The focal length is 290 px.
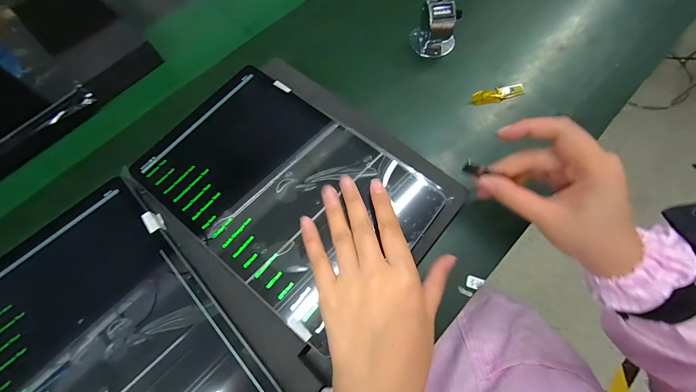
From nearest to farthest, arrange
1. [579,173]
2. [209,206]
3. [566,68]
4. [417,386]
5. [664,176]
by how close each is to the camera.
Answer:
1. [417,386]
2. [579,173]
3. [209,206]
4. [566,68]
5. [664,176]

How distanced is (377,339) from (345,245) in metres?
0.069

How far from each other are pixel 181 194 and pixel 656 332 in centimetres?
42.0

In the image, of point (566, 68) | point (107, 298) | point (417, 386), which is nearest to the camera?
point (417, 386)

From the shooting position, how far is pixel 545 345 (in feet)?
1.153

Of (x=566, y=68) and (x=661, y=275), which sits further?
(x=566, y=68)

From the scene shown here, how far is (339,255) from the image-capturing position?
0.222 meters

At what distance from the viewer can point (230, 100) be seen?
1.018 feet

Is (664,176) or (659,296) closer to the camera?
(659,296)

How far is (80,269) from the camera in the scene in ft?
1.818

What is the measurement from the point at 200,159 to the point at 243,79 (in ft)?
0.335

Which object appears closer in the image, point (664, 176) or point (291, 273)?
point (291, 273)

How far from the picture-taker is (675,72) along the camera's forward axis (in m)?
1.202

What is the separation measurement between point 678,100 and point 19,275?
2.176 meters

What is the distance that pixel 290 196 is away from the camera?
265 millimetres

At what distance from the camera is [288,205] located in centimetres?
26.2

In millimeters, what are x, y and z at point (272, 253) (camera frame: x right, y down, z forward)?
(-64, 49, 250)

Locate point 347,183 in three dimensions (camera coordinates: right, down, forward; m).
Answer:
(0.000, -0.011, 0.252)

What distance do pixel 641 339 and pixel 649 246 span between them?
86 millimetres

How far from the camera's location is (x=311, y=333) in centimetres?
22.6

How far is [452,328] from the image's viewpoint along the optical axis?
1.238ft

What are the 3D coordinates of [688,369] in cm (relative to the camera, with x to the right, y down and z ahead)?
(25.9, 13.2, 22.4)

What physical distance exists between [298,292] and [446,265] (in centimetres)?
12.3
